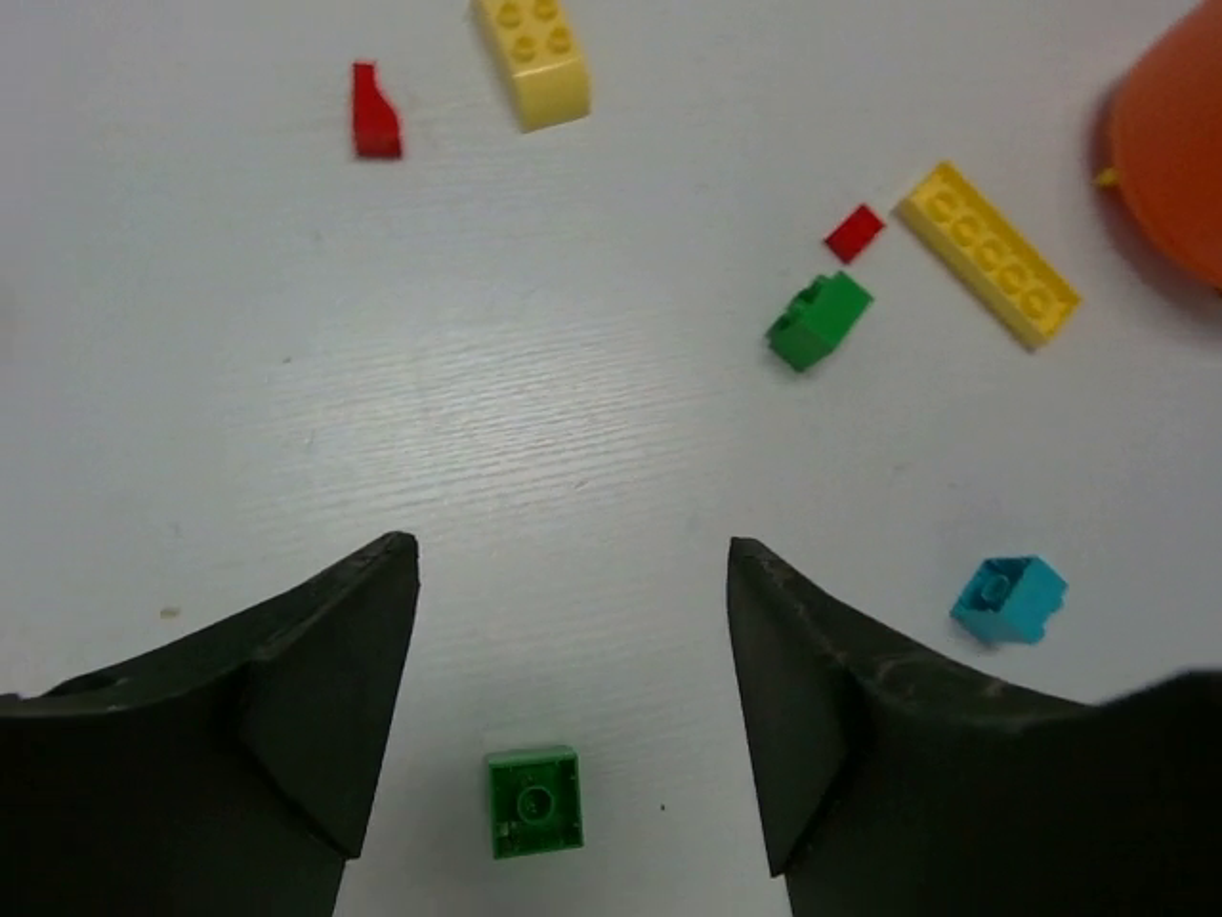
The small teal brick at [1012, 597] is roughly 4cm across.
The green brick at [531, 784] is roughly 3cm across.
The depth of the small teal brick at [1012, 597] is 30cm.
From the lens, the green brick at [531, 784] is about 26cm away.
